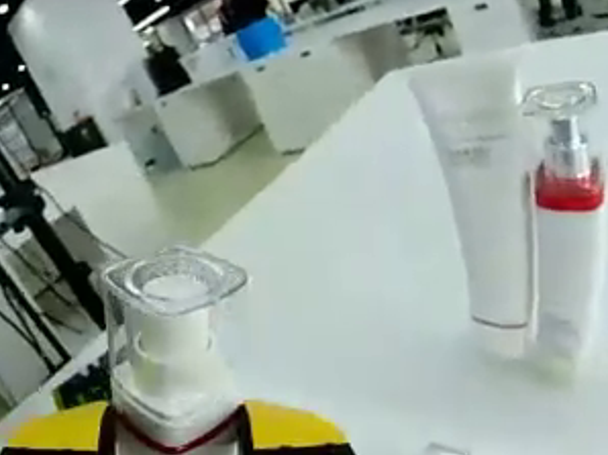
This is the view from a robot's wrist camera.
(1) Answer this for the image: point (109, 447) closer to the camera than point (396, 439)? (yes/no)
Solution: Yes
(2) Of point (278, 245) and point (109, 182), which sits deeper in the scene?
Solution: Point (109, 182)
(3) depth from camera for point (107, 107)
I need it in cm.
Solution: 399 cm
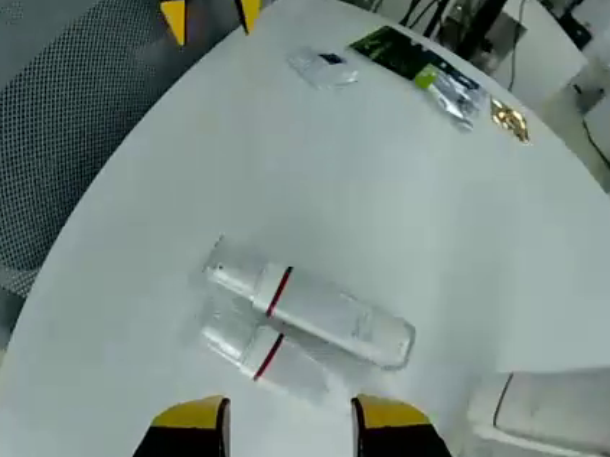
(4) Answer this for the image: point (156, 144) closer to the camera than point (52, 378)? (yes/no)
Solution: No
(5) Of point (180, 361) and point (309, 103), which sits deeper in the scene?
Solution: Point (309, 103)
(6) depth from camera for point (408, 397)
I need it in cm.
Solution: 17 cm
